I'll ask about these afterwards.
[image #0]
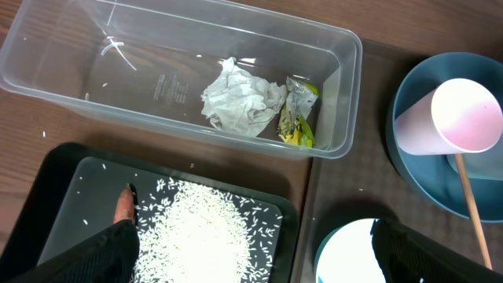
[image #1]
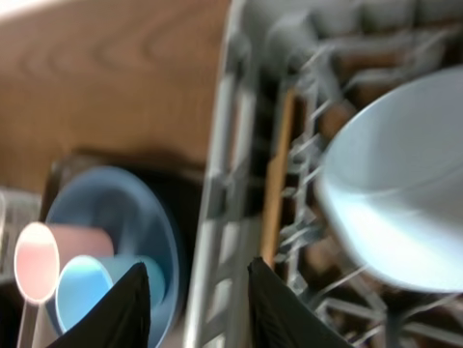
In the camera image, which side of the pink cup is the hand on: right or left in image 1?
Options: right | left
right

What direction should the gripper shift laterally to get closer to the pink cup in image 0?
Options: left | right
right

